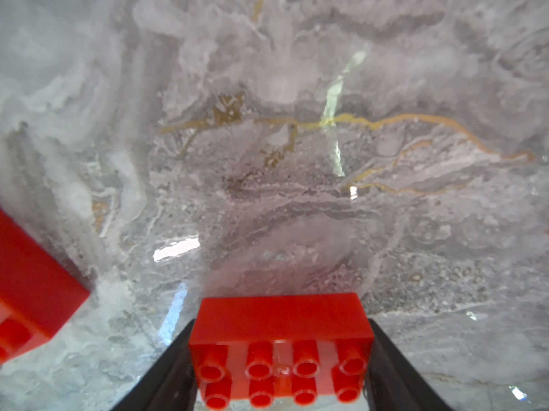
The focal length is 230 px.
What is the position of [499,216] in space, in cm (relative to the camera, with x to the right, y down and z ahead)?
(8.2, 0.4, 8.3)

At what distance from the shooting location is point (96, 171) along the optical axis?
7.4cm

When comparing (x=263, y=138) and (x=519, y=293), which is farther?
(x=519, y=293)

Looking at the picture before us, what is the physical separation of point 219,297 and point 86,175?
0.062 meters

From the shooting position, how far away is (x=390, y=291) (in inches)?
3.80

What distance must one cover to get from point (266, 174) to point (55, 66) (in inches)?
2.45

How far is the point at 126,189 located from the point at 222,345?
58 millimetres

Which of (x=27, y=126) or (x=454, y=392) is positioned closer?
(x=27, y=126)

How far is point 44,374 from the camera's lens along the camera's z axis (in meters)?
0.114

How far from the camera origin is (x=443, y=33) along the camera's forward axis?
0.195 feet

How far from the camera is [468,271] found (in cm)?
9.3

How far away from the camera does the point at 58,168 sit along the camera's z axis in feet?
0.240

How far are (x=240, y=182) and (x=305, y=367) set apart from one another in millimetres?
64

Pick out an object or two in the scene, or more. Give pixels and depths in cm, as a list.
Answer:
- red two-by-four brick [279, 358]: 8.2 cm

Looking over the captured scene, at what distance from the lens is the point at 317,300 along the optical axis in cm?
9.2

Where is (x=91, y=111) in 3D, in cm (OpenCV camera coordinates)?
(-5.2, -2.5, 6.6)

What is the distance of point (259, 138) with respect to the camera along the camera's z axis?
70 millimetres

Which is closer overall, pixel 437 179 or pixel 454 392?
pixel 437 179
